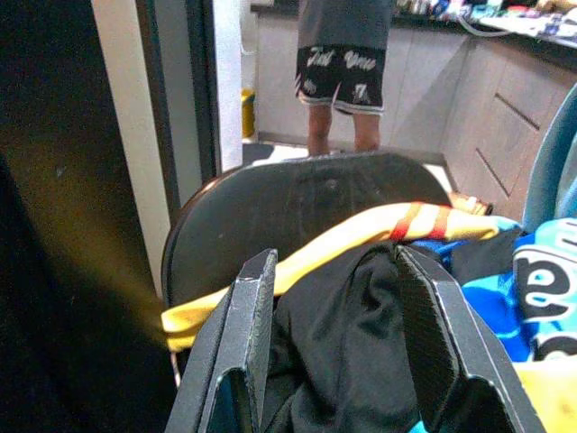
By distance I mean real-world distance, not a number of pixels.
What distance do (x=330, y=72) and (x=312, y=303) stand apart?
1005mm

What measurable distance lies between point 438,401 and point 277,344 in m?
0.17

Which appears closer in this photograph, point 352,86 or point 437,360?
point 437,360

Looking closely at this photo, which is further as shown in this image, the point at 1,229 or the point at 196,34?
the point at 196,34

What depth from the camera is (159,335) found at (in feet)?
1.16

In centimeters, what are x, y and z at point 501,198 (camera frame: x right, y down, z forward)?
(67.1, -5.7, 118.1)

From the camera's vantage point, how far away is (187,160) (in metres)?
0.89

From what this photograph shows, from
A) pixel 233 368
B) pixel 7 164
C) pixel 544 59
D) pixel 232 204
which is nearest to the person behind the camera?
pixel 233 368

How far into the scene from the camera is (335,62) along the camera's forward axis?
1095 millimetres

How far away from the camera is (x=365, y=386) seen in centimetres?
17.6

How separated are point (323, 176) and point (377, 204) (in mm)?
82

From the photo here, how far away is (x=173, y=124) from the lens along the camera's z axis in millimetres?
812

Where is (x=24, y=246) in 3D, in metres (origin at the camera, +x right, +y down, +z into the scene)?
(-0.136, 0.016, 0.186)

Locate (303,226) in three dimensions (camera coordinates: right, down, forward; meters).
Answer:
(0.013, 0.013, 0.442)

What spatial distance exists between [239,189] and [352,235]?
178 millimetres

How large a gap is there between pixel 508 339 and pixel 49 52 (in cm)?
26.5

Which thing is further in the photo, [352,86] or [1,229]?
[352,86]

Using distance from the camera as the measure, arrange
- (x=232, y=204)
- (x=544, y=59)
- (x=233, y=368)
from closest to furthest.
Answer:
(x=233, y=368)
(x=232, y=204)
(x=544, y=59)

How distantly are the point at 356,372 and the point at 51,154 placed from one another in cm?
19.3

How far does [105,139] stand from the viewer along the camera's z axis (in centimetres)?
23.4

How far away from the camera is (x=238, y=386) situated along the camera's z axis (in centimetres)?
6.9

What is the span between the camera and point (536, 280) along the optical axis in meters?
0.20

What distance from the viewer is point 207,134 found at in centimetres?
92.8
